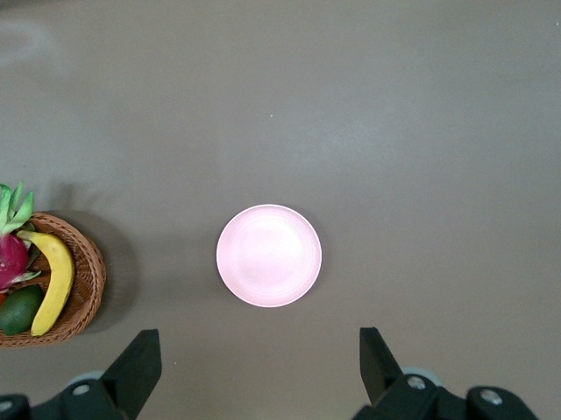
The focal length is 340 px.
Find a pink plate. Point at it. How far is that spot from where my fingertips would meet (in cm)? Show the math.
Where the fingertips would meet: at (260, 334), depth ≈ 16.4 cm
Pink plate: at (268, 255), depth ≈ 65.7 cm
Forward = object depth − fingertip depth = 65.7 − 16.4 = 49.3 cm
Right of the fingertips ≈ -1.6 cm
Down from the fingertips ≈ 2.5 cm
Straight-line distance = √(forward² + right² + down²) = √(49.3² + (-1.6)² + 2.5²) = 49.4 cm
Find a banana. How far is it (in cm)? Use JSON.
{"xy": [54, 280], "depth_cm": 60.5}
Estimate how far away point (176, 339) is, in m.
0.682
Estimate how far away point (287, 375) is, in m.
0.687
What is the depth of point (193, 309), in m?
0.676
